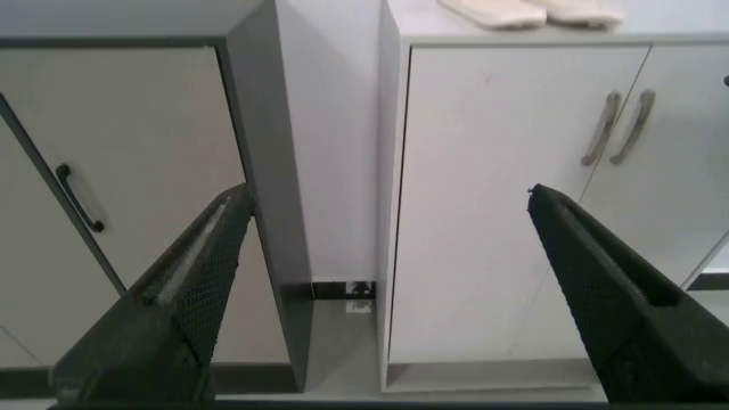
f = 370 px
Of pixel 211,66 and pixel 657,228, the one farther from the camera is pixel 657,228.
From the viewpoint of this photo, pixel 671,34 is 26.8 cm away.
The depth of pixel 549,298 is 47.1 cm.
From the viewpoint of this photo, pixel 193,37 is 27.1 cm away.
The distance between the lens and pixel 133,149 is 32.7 cm.
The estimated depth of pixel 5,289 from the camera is 45.2 cm.
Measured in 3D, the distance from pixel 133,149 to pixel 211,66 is 11.3 cm.
